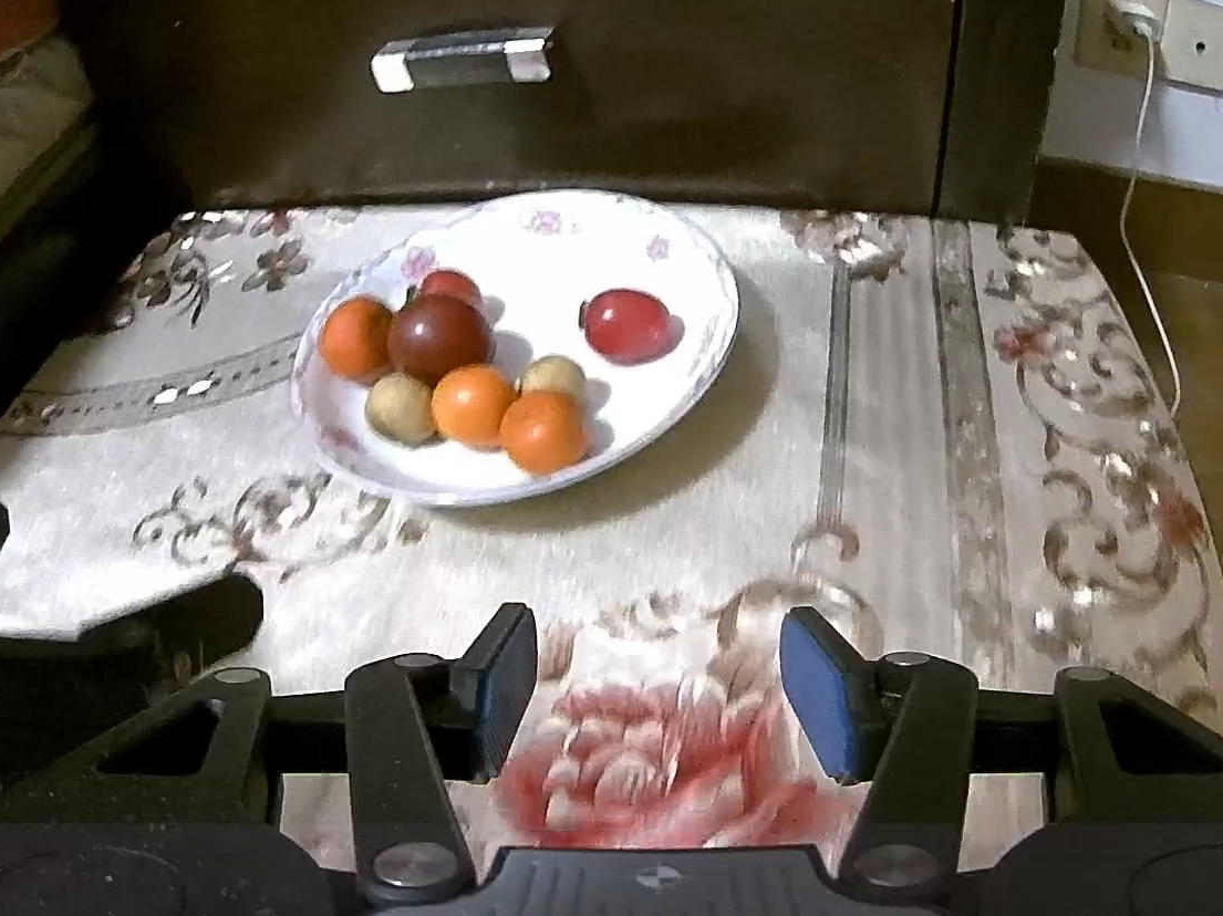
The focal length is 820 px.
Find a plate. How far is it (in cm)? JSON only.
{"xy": [714, 300], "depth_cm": 31.6}
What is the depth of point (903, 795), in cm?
6.6
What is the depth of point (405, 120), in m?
0.392
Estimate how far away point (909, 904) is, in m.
0.053
